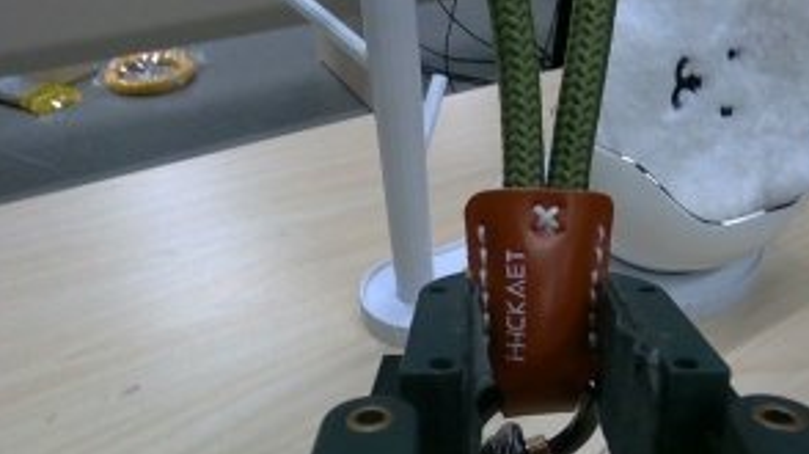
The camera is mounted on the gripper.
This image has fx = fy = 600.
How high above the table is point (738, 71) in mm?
119

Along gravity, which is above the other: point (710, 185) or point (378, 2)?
point (378, 2)

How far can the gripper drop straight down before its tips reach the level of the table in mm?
148

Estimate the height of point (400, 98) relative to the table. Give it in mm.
124

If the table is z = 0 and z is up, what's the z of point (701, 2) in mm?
148

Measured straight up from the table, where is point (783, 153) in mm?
87

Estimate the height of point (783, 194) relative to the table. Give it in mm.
71

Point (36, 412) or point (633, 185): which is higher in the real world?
point (633, 185)

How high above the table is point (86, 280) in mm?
0

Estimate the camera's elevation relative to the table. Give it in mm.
229

